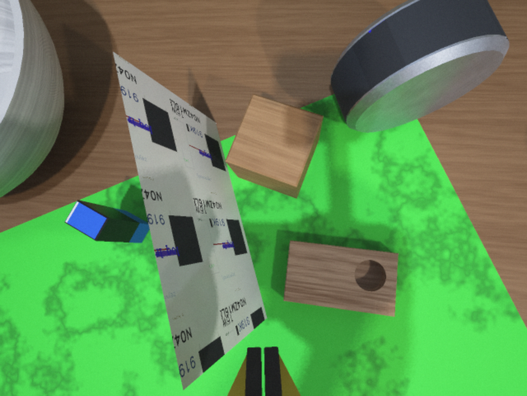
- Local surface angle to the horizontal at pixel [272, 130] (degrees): 0
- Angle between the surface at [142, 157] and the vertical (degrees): 13
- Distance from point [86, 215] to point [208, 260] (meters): 0.07
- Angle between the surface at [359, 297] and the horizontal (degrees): 0
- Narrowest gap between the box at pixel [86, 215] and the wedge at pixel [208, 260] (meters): 0.04
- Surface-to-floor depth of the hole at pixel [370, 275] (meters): 0.01
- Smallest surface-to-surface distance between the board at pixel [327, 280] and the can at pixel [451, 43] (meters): 0.07
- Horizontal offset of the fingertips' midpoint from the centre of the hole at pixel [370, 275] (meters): 0.06
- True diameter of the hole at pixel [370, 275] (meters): 0.02
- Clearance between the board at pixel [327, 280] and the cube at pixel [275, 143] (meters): 0.03
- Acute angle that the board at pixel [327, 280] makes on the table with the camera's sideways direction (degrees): 7
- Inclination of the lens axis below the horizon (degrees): 79
